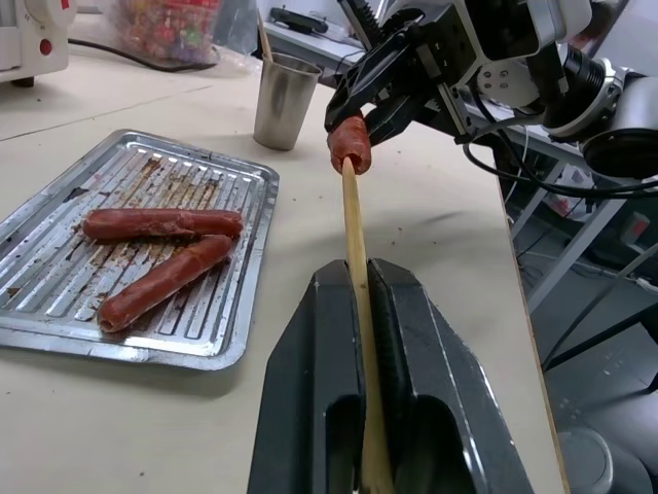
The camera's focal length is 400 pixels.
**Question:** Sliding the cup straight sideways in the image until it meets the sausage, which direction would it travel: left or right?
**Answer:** left

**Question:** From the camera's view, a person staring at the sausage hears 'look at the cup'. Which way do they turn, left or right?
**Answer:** right

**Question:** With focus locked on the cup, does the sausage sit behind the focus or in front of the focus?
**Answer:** in front of the focus

